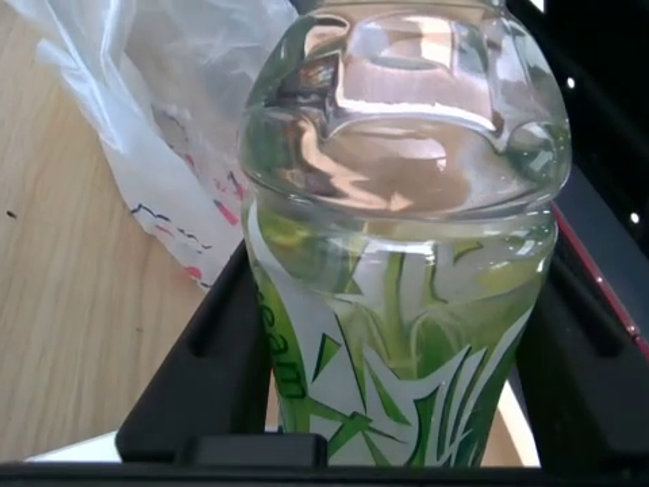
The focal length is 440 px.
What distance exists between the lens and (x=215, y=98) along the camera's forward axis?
1.461 feet

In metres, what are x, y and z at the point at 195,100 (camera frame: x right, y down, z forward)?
(-0.124, -0.138, 0.437)

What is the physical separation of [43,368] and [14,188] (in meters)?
0.10

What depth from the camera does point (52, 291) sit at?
24.2 centimetres

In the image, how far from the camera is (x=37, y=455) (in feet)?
0.66

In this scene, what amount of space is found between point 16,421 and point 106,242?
0.399 feet

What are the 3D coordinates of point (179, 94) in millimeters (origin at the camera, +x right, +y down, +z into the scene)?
(-136, -141, 428)

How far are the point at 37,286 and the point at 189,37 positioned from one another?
26.4 centimetres

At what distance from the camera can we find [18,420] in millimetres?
198

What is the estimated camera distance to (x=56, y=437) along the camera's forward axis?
0.687 ft

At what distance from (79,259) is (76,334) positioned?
47mm

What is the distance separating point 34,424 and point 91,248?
0.355ft

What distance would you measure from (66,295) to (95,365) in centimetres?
4.1

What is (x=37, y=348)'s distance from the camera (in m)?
0.22

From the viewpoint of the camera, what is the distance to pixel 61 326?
0.24 metres

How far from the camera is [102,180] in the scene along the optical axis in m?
0.32

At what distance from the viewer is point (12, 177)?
25.4 centimetres

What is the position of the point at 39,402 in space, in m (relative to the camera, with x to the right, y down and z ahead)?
(-0.128, 0.072, 0.210)
